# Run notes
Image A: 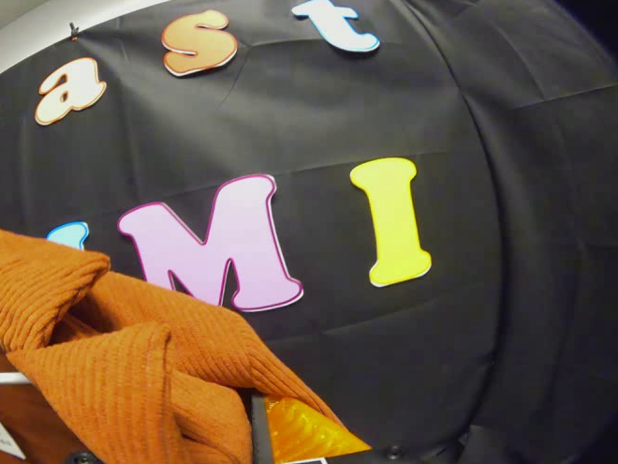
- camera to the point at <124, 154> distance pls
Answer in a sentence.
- The distance between the camera and the point at <124, 154> comes out to 541 mm.
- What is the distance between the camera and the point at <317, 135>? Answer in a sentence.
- The z-distance from the camera to the point at <317, 135> is 609 mm.
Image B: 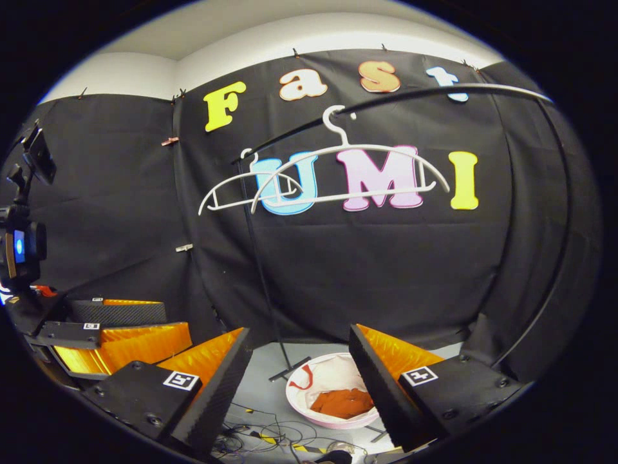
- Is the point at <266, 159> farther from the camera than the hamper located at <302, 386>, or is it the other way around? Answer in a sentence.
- For the point at <266, 159> versus the hamper located at <302, 386>, the deeper object is the point at <266, 159>.
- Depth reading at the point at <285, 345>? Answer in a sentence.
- The photo places the point at <285, 345> at a depth of 1208 mm.
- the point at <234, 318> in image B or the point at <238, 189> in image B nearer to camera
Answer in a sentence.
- Of the point at <234, 318> in image B and the point at <238, 189> in image B, the camera is closer to the point at <238, 189> in image B.
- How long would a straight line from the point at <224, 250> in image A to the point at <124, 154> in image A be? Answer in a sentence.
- The point at <124, 154> in image A lies at a distance from the point at <224, 250> in image A of about 330 mm.
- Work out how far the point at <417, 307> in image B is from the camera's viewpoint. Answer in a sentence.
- The distance between the lens and the point at <417, 307> in image B is 931 mm.
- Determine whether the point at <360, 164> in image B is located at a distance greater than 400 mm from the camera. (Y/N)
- Y
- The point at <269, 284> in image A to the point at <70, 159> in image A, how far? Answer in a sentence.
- The distance separating the point at <269, 284> in image A and the point at <70, 159> in image A is roughly 567 mm.
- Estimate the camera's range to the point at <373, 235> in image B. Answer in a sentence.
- The estimated depth of the point at <373, 235> in image B from the camera is 875 mm.
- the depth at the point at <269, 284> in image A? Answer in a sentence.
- From where the picture was taken, the point at <269, 284> in image A is about 576 mm away.
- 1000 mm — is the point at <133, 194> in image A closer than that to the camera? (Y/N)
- Y
